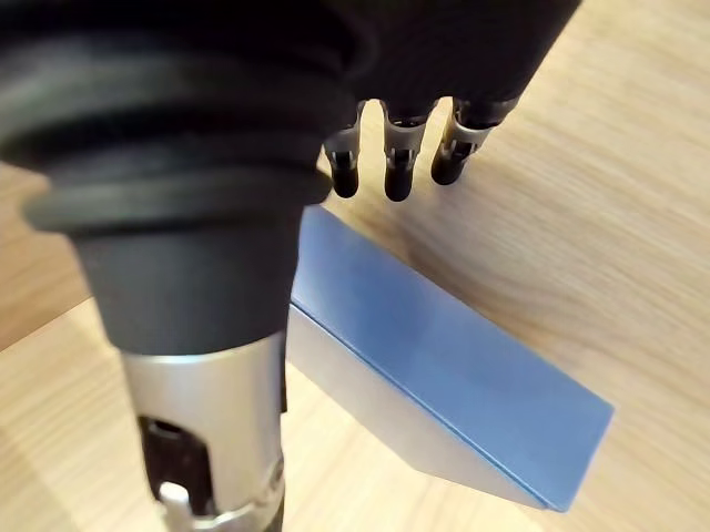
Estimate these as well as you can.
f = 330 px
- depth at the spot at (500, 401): 104 mm.
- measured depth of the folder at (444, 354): 111 mm.
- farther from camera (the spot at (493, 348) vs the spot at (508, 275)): The spot at (508, 275).
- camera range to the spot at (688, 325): 147 mm.
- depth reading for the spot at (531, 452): 97 mm.
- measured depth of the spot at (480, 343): 113 mm.
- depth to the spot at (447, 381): 107 mm.
